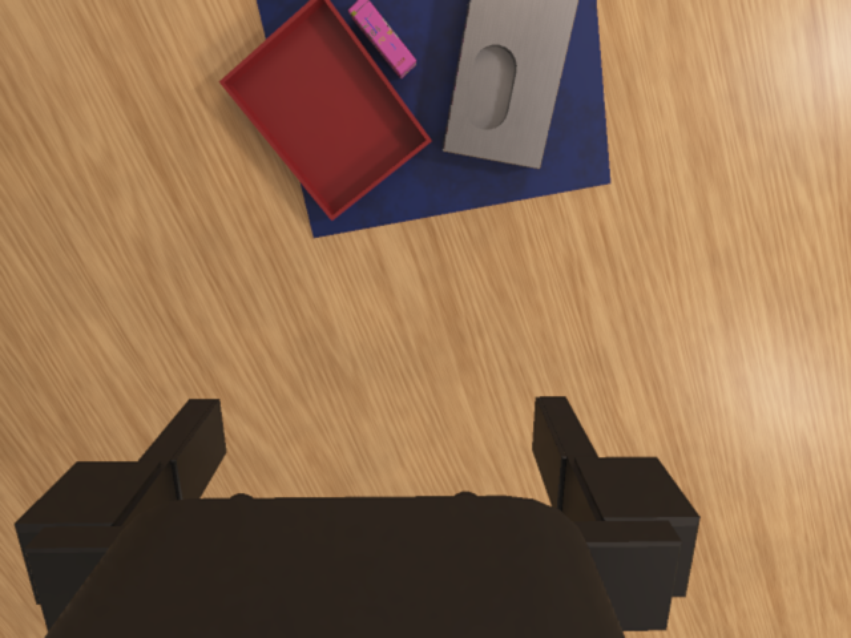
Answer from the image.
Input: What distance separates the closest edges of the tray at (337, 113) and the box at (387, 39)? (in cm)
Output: 0.6 cm
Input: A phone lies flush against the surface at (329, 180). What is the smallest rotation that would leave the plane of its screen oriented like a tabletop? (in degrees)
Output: 0°
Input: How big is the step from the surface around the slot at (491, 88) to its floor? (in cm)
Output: 0.9 cm
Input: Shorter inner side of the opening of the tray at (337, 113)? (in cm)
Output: 8.8 cm
